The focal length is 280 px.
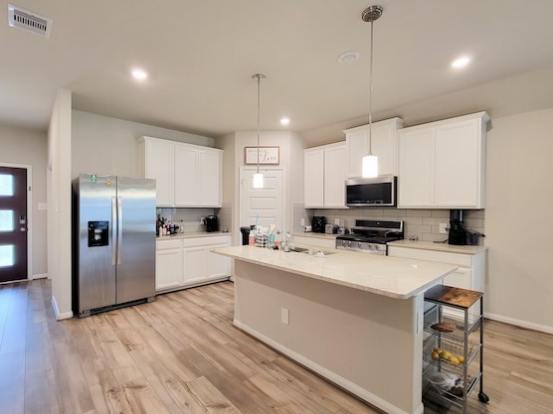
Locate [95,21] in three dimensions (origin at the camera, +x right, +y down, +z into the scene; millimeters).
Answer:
(-1341, -1371, 2074)

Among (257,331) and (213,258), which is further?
(213,258)

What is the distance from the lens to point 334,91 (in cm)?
342

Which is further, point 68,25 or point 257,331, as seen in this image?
point 257,331

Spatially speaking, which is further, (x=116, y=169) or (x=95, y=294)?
(x=116, y=169)

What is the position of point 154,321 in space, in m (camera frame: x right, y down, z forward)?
(-1.43, 1.34, 3.17)

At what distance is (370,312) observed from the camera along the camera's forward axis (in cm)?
189

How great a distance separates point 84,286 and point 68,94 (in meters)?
2.27

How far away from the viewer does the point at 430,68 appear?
287 cm

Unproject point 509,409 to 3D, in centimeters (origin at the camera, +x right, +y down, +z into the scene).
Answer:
(152, 134, 187)

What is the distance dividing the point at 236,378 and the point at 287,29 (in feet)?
8.98

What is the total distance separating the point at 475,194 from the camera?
10.7ft

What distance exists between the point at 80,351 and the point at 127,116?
127 inches

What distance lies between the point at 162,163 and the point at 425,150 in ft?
12.3

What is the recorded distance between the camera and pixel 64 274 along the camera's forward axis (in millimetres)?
3133

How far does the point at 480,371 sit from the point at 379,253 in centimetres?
178

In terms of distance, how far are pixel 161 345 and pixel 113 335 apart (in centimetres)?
61

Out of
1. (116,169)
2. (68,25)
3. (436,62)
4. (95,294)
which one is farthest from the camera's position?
(116,169)

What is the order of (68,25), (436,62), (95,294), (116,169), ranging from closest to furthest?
(68,25), (436,62), (95,294), (116,169)

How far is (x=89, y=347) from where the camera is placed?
252 centimetres

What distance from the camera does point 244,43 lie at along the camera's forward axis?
2392mm

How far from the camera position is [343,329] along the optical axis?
2036 millimetres

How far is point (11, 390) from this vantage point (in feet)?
6.22
